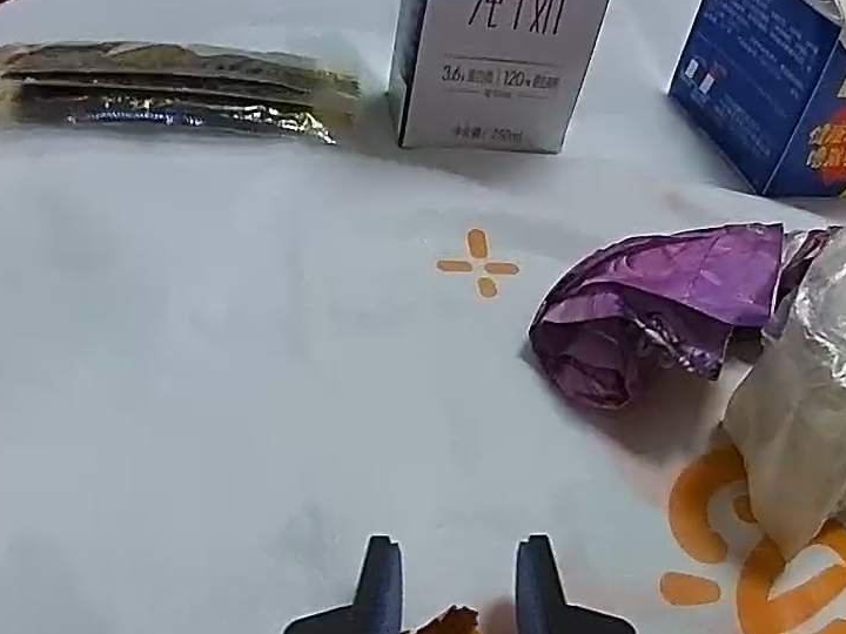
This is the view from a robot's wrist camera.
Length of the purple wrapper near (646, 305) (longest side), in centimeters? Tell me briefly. 6.0 centimetres or so.
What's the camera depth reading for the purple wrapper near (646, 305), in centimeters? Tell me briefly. It's 15.0 centimetres away.
